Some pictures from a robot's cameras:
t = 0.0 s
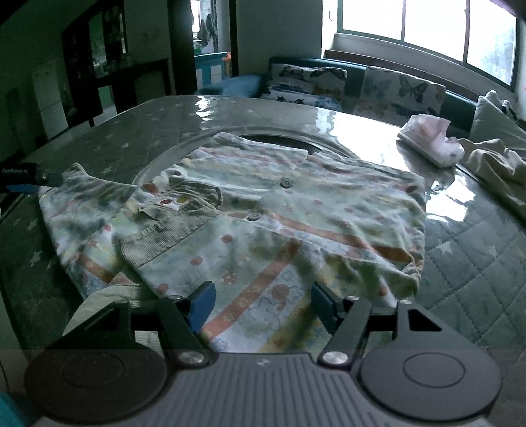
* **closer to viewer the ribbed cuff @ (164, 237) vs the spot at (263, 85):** The ribbed cuff @ (164, 237)
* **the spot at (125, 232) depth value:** 21 centimetres
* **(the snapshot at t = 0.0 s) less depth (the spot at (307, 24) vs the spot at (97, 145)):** The spot at (97, 145)
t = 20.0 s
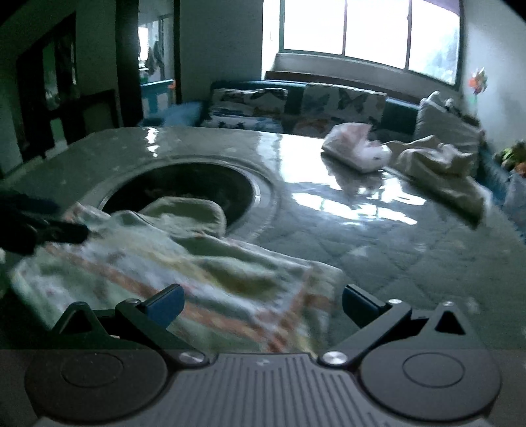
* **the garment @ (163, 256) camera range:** 20 centimetres
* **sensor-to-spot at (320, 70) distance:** 204 centimetres
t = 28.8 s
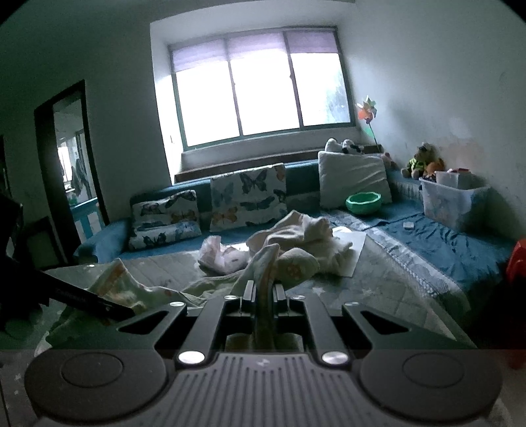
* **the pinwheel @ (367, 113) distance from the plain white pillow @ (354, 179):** 69 centimetres
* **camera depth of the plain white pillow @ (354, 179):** 183 centimetres
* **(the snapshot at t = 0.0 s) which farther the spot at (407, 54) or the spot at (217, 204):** The spot at (407, 54)
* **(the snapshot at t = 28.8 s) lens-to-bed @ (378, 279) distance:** 41 centimetres
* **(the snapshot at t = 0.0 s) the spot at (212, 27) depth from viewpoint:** 299 centimetres
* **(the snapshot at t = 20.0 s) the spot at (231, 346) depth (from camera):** 14 centimetres
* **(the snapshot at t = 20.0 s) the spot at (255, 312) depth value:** 16 centimetres
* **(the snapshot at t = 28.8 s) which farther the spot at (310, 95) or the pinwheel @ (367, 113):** The spot at (310, 95)
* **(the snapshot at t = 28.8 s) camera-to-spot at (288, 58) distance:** 238 centimetres
